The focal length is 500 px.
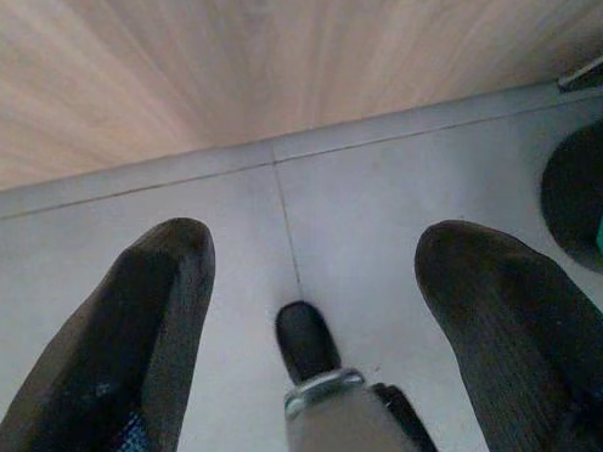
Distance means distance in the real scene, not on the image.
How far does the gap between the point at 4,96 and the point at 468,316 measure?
0.35 meters

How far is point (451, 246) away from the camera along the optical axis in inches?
3.62

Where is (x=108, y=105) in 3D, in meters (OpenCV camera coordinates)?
(-0.156, -0.098, 0.390)

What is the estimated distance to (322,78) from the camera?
439mm

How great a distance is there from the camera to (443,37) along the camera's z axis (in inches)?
15.70

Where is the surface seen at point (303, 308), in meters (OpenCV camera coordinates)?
(0.002, 0.108, 0.661)

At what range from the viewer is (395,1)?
312 mm

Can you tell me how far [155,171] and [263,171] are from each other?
14.5 cm

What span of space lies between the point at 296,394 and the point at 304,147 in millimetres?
388

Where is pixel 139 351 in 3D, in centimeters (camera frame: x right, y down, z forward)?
(-2.0, 1.5, 6.1)

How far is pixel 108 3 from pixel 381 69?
10.75 inches

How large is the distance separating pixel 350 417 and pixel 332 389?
0.04 m

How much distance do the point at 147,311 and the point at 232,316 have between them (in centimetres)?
60.1

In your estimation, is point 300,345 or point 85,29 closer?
point 85,29

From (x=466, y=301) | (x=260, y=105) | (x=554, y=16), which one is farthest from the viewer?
(x=260, y=105)

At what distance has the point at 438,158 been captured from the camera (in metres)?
0.67

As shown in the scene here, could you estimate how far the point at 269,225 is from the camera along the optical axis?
659 millimetres

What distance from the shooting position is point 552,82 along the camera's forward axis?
0.68 meters

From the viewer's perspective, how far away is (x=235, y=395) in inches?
25.48

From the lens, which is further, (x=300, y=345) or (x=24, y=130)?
(x=300, y=345)

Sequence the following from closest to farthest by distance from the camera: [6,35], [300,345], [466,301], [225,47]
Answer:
[466,301] < [6,35] < [225,47] < [300,345]

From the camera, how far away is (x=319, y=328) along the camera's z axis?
2.154 ft
